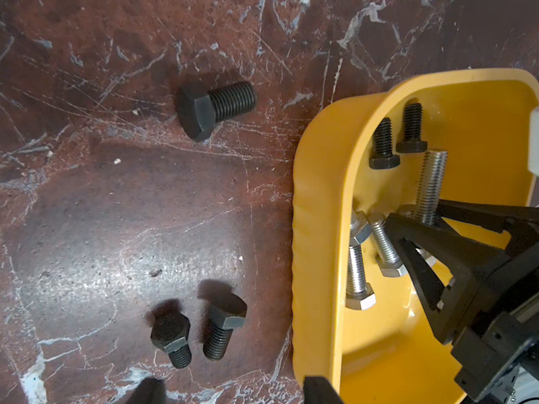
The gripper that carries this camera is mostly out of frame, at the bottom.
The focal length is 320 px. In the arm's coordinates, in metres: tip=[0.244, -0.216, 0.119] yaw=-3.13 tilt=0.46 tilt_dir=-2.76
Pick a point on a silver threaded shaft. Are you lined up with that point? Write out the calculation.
Silver threaded shaft: pixel (434, 156)
Spot straight below the gripper: (157, 253)
Error right in the picture ~ 0.177 m
Error up in the picture ~ 0.048 m
Picture right, in the arm's axes = (cos(yaw), sin(yaw)) = (cos(-3.13), sin(-3.13)) = (-1.000, -0.012)
Picture up, in the arm's axes = (-sin(yaw), cos(yaw)) = (0.012, -1.000)
Move = error right * picture right + error up * picture up = 0.177 * (-1.000, -0.012) + 0.048 * (0.012, -1.000) = (-0.176, -0.050) m
Goal = tip + move = (0.244, -0.216) + (-0.176, -0.050) = (0.068, -0.266) m
Length of the move = sqrt((-0.176)**2 + (-0.050)**2) = 0.183 m
Lined up (within 0.02 m)? 0.183 >= 0.02, so no
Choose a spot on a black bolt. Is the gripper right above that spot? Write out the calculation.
Black bolt: pixel (205, 108)
Spot straight below the gripper: (157, 253)
Error right in the picture ~ 0.024 m
Error up in the picture ~ 0.078 m
Picture right, in the arm's axes = (cos(yaw), sin(yaw)) = (cos(-3.13), sin(-3.13)) = (-1.000, -0.012)
Picture up, in the arm's axes = (-sin(yaw), cos(yaw)) = (0.012, -1.000)
Move = error right * picture right + error up * picture up = 0.024 * (-1.000, -0.012) + 0.078 * (0.012, -1.000) = (-0.023, -0.078) m
Goal = tip + move = (0.244, -0.216) + (-0.023, -0.078) = (0.221, -0.294) m
Length of the move = sqrt((-0.023)**2 + (-0.078)**2) = 0.081 m
Lined up (within 0.02 m)? 0.081 >= 0.02, so no
